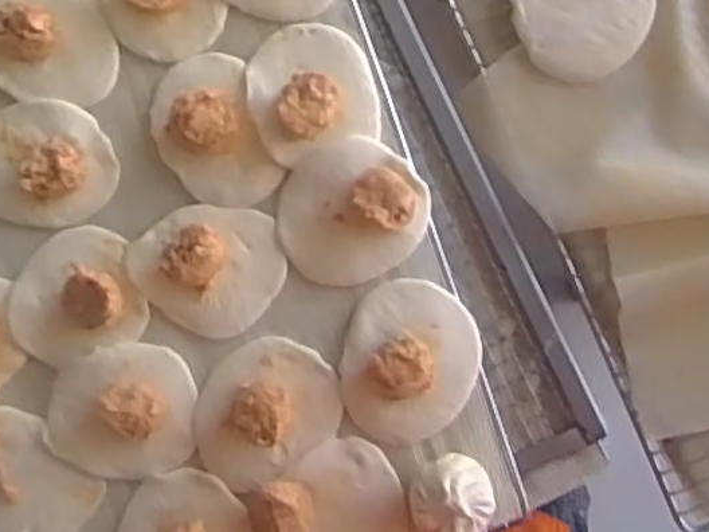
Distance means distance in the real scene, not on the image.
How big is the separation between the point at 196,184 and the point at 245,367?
0.127 metres

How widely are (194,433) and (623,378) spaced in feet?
0.938

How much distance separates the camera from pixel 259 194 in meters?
0.606

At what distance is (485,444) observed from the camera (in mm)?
593

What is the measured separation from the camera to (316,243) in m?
0.605

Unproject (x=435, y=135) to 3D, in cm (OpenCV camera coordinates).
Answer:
(5.5, -8.9, 61.3)

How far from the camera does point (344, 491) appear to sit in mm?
577

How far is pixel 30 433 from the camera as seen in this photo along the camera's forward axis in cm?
60.8

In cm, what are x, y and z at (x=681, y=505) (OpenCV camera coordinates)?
(21.5, 15.8, 59.3)

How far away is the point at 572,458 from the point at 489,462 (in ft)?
0.184

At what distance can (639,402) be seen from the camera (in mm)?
595

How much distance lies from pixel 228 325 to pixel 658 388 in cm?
28.9

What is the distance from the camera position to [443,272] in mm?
606

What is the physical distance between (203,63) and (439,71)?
161mm

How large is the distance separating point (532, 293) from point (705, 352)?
0.120 metres

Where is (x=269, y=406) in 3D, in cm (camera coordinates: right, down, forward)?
(-5.4, 8.9, 57.4)

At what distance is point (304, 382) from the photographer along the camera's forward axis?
23.37 inches

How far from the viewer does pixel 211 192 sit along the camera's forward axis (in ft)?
1.993
